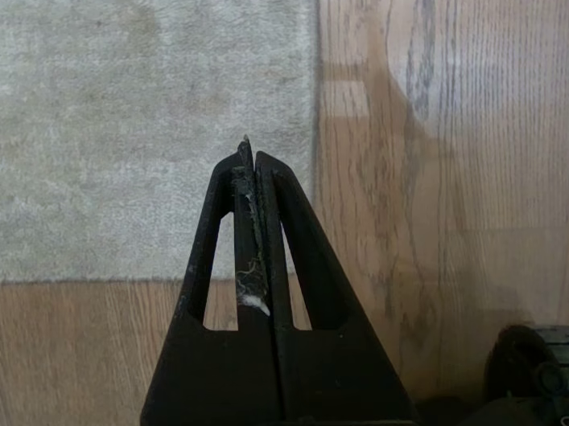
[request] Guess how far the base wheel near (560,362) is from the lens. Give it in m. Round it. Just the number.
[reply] 0.52
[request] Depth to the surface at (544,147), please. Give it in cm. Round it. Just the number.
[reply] 59
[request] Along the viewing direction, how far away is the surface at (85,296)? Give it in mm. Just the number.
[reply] 566
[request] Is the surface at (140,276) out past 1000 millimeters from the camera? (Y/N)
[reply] N
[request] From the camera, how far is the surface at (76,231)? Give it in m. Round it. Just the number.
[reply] 0.54
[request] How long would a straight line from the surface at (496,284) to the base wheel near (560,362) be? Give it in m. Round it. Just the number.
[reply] 0.12
